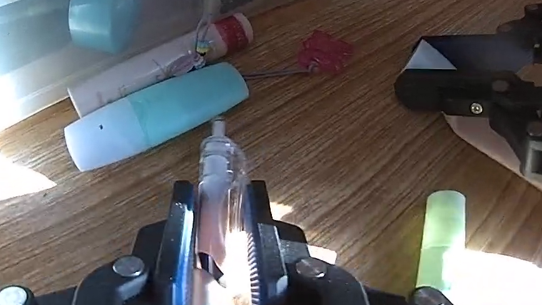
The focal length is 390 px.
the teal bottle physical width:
22 mm
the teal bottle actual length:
72 mm
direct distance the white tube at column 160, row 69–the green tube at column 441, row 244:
124 mm
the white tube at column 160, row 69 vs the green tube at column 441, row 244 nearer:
the green tube
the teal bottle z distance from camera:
138 mm
